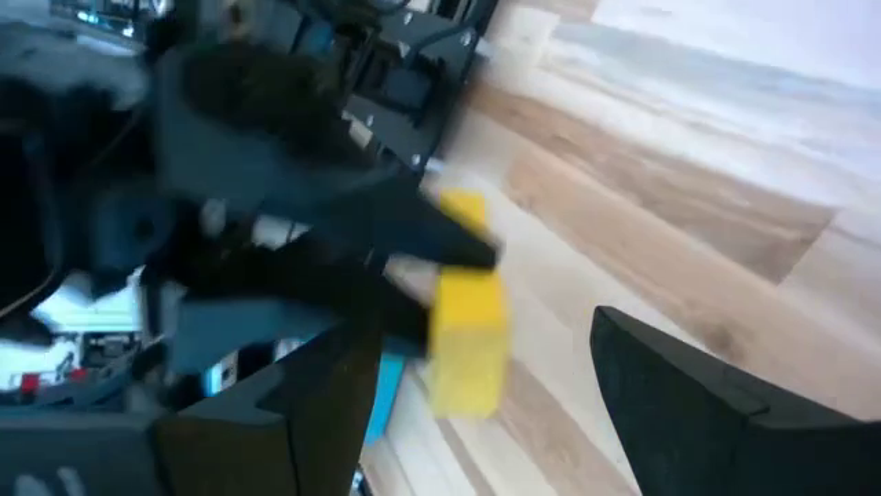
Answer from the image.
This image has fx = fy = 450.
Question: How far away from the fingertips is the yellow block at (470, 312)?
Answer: 0.007 m

